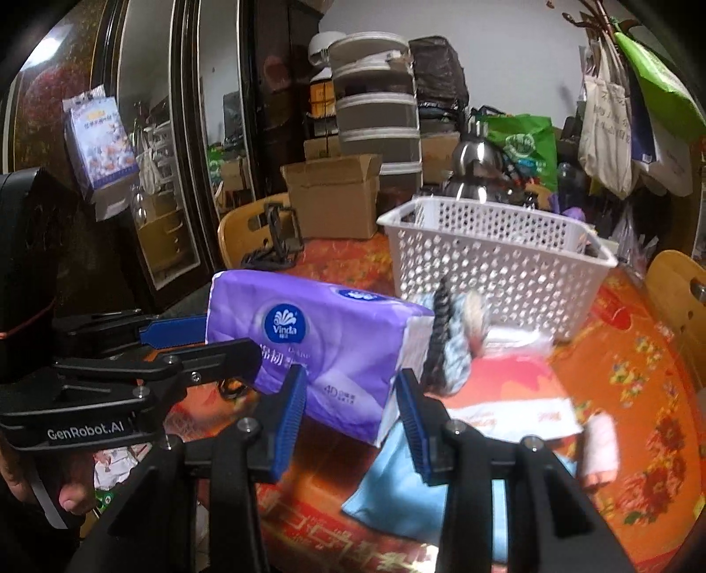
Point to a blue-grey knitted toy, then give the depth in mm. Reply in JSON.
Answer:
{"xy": [455, 348], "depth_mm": 203}

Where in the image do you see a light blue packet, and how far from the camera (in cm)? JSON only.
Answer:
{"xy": [397, 494], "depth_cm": 13.4}

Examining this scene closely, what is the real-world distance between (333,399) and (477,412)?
12.5cm

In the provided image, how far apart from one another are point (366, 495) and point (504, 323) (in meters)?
0.251

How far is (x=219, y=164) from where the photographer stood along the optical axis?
5.202 feet

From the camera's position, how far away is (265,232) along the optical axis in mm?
757

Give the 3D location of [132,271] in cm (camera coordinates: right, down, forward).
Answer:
(-64.1, -9.2, 60.6)

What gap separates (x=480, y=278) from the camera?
278 millimetres

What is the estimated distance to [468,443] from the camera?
0.067 m

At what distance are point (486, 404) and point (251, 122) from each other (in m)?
1.141

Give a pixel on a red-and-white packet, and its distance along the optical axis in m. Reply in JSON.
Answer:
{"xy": [508, 397], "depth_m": 0.181}

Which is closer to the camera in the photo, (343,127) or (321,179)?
(321,179)

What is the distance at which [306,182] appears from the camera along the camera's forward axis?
0.588m

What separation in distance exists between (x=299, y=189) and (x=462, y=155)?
382 millimetres

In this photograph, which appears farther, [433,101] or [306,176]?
[433,101]

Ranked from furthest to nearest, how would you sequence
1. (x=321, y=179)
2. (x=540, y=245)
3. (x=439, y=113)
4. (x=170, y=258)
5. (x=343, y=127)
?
(x=170, y=258) → (x=439, y=113) → (x=343, y=127) → (x=321, y=179) → (x=540, y=245)

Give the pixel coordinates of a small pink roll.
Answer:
(600,445)

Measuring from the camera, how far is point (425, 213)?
1.470 ft

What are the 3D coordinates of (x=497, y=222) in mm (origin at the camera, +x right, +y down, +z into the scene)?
(254, -139, 404)

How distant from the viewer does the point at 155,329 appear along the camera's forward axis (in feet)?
0.433

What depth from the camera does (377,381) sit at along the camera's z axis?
0.337ft
